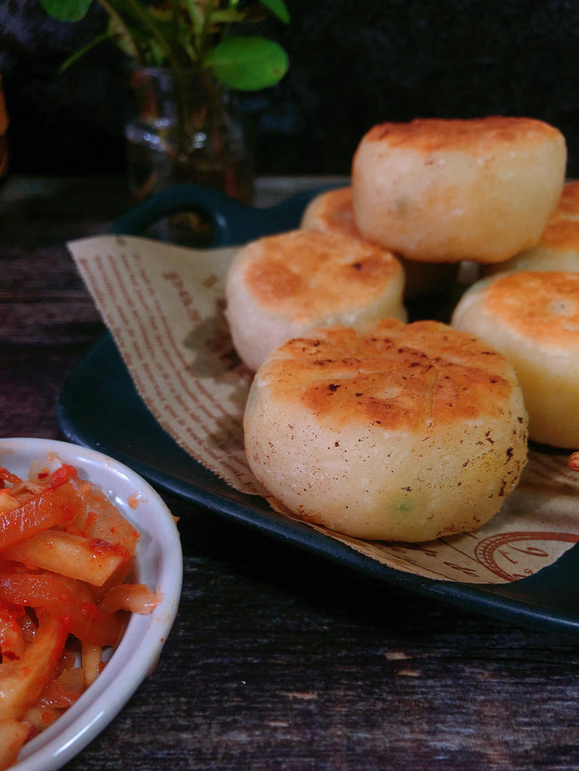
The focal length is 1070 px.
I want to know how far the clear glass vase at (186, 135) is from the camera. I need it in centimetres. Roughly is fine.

59 centimetres

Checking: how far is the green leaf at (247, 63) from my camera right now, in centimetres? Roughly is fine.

57 centimetres

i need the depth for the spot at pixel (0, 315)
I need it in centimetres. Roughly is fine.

56 centimetres

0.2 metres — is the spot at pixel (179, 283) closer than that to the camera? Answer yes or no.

no

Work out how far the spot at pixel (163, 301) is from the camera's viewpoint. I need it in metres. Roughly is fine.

0.51 metres

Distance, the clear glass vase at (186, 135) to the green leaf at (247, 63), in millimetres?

52 millimetres

